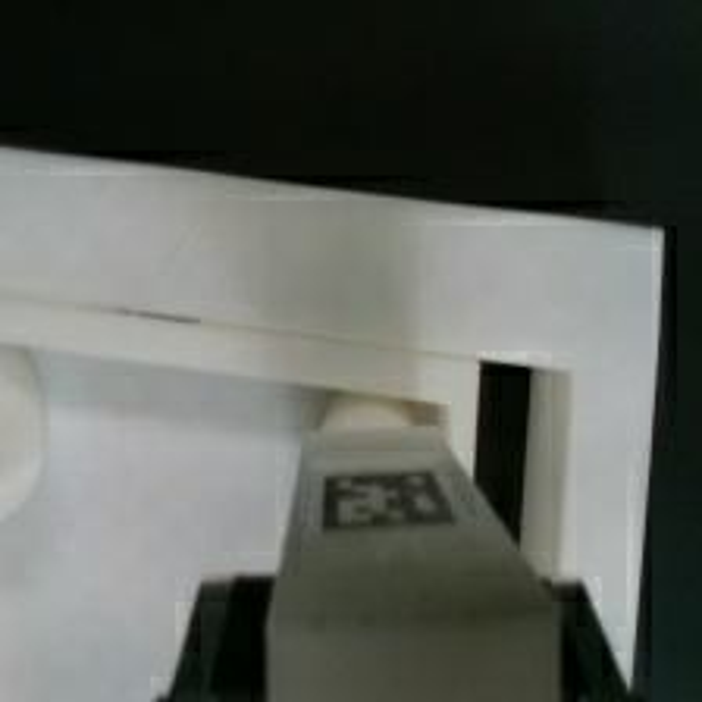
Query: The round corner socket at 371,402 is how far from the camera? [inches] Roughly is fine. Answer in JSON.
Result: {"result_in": 5}
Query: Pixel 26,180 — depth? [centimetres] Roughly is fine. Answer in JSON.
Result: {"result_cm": 12}
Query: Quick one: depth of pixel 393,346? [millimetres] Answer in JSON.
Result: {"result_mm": 119}
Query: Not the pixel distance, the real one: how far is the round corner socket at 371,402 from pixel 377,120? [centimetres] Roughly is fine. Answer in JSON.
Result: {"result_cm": 5}
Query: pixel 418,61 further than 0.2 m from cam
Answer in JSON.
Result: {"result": false}
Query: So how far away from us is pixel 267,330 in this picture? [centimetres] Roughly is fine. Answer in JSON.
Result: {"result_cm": 12}
